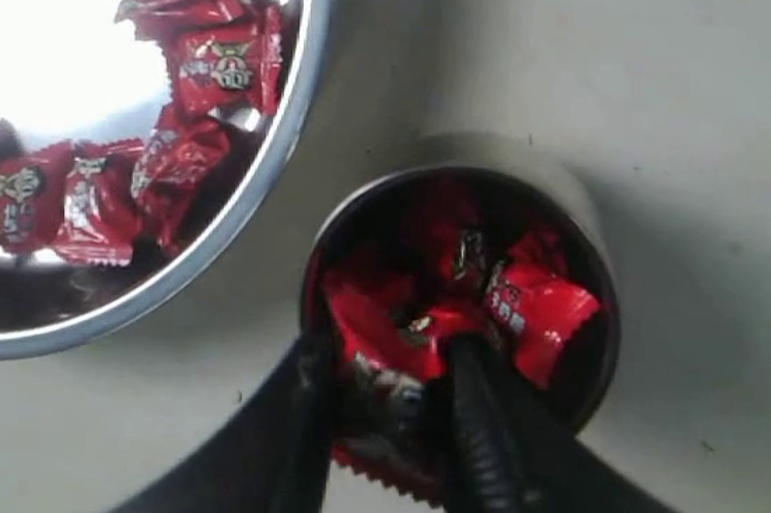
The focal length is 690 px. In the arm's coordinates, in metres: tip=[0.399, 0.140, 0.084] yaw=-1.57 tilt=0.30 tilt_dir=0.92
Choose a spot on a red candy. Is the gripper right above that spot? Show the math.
Red candy: at (384, 443)
Spot straight below the gripper: (393, 381)
Offset right in the image ≈ 0.002 m
Offset up in the image ≈ -0.003 m
Image right, in the arm's axes = (cos(yaw), sin(yaw)) = (cos(-1.57), sin(-1.57)) = (0.001, -1.000)
Image up, in the arm's axes = (-sin(yaw), cos(yaw)) = (1.000, 0.001)
Move = offset right × image right + offset up × image up = 0.002 × (0.001, -1.000) + (-0.003) × (1.000, 0.001) = (-0.003, -0.002) m
Goal = tip + move = (0.399, 0.140) + (-0.003, -0.002) = (0.396, 0.138) m
Length of the move = √((-0.003)² + (-0.002)²) = 0.004 m
Lined up (within 0.02 m)? 0.004 < 0.02, so yes
